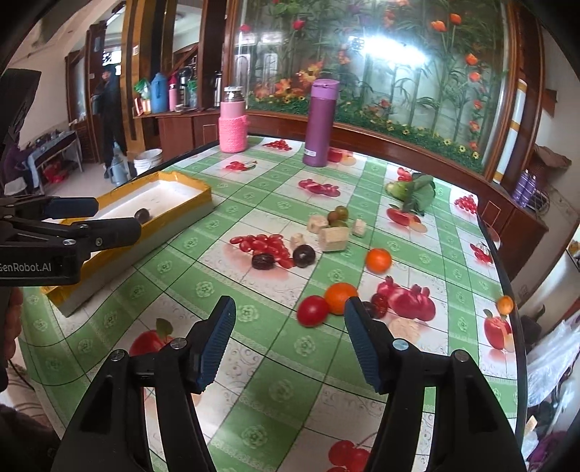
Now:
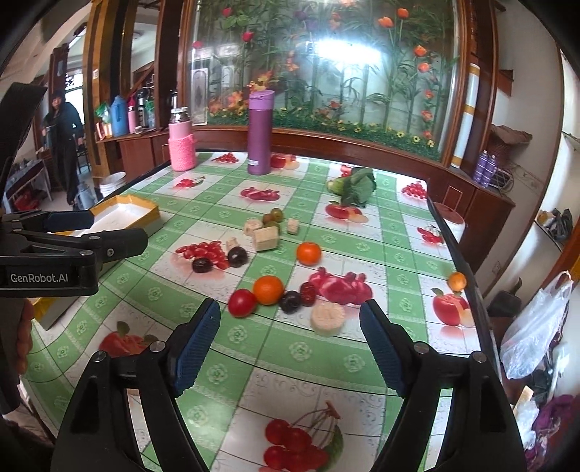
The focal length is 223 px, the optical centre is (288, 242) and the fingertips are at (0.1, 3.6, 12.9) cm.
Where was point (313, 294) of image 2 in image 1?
[385, 307]
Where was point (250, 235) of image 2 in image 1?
[316, 233]
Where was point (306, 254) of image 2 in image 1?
[377, 262]
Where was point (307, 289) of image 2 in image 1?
[381, 301]
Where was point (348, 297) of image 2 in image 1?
[414, 311]
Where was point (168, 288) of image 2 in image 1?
[221, 284]
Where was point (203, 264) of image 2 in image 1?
[265, 261]
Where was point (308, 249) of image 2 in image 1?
[380, 257]
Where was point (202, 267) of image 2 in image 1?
[265, 264]
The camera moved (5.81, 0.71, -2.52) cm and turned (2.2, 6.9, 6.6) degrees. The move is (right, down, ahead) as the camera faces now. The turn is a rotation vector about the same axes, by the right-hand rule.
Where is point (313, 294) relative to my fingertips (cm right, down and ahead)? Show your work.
Same point in image 1: (385, 307)
Lens distortion: too large to triangulate
Estimated depth ~ 25.3 cm
Right of the camera ~ 2.9 cm
Down from the camera ~ 6.1 cm
Offset = (right, down, depth) - fingertips = (2.9, 6.1, 25.3) - (0.1, 3.6, 12.9) = (2.8, 2.5, 12.4) cm
Between the fingers? no
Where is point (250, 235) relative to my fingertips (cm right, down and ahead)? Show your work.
Same point in image 1: (316, 233)
Lens distortion: small
Corrected for the turn = (316, 233) rotated by (-2.2, -6.9, -6.6) degrees = (288, 240)
Disparity in x = 288 - 250 = 38 px
Pixels from centre = 288 - 288 = 0 px
Depth = (focal length * move right - pixels from centre * move ahead) / disparity = (223 * 5.81 - 0 * (-2.52)) / 38 = (1295.63 - 0) / 38 = 1295.63 / 38 = 34.1 cm
Right of the camera = (x - centre x) * depth / focal length = (250 - 288) * 34.1 / 223 = -5.8 cm
Down from the camera = (y - centre y) * depth / focal length = (235 - 242) * 34.1 / 223 = -1.1 cm
Offset = (right, down, depth) - fingertips = (-5.8, -1.1, 34.1) - (0.1, 3.6, 12.9) = (-5.9, -4.7, 21.2) cm
Between the fingers? no
